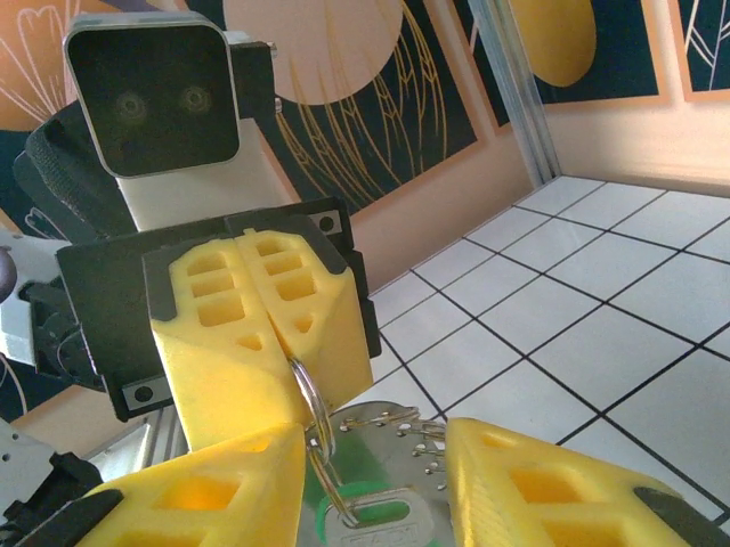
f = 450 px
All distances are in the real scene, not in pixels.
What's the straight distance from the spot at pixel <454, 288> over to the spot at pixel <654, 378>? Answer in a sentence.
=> In the real scene, the spot at pixel <454, 288> and the spot at pixel <654, 378> are separated by 11.2 in, point to point.
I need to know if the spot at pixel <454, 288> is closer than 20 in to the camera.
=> No.
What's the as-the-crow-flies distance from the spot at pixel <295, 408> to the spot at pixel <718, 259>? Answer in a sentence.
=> The spot at pixel <295, 408> and the spot at pixel <718, 259> are 19.3 in apart.
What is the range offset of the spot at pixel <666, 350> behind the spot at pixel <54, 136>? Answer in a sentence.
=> Behind the spot at pixel <54, 136>, at a greater camera distance, sits the spot at pixel <666, 350>, by 7.3 in.
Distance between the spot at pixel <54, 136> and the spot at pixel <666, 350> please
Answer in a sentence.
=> The real-world distance between the spot at pixel <54, 136> and the spot at pixel <666, 350> is approximately 17.4 in.
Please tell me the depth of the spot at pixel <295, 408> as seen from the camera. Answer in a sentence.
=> The camera sees the spot at pixel <295, 408> at a depth of 3.6 in.
